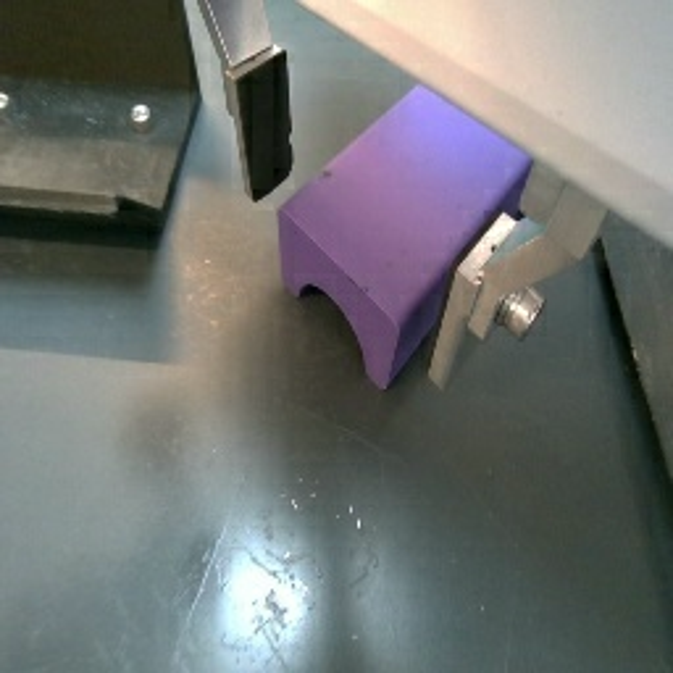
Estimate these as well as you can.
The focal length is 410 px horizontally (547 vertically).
### what is distance of the spot at pixel x=511, y=416 to the camera
[meters] Digits only.
0.159

### If I'm looking through this camera, how far away is the spot at pixel x=82, y=69? [meters] Digits only.
0.223

### Along the viewing direction, how far away is the spot at pixel x=485, y=290? [meters] Digits only.
0.110

### Distance between the spot at pixel x=322, y=298 and the spot at pixel x=82, y=69 please
[meters] Digits only.
0.170

### Tell me if the spot at pixel x=322, y=298 is farther away than the spot at pixel x=208, y=492. Return a boolean.
true

### Find the depth of the spot at pixel x=303, y=440. [meters] Digits only.
0.153

### How far away does the spot at pixel x=445, y=506 sit from the point where this was shot? [meters] Digits only.
0.144

